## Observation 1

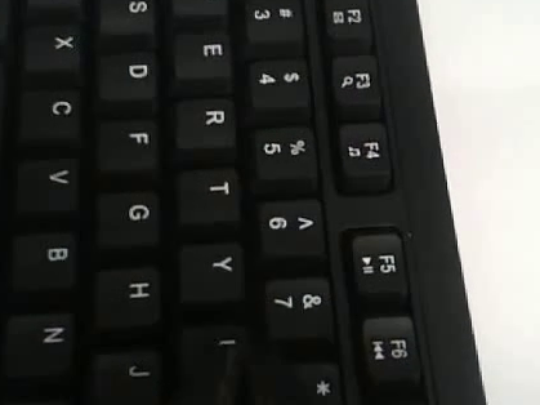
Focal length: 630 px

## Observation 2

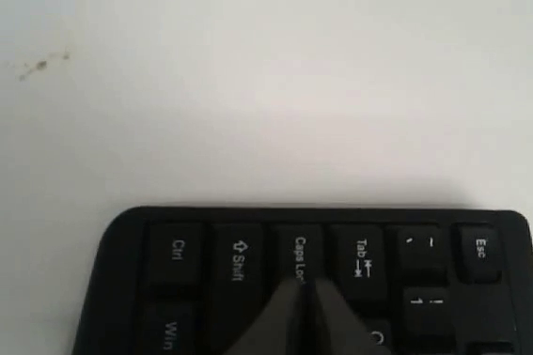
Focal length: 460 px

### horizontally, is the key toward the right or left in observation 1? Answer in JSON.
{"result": "left"}

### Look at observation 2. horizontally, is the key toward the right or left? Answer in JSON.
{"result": "right"}

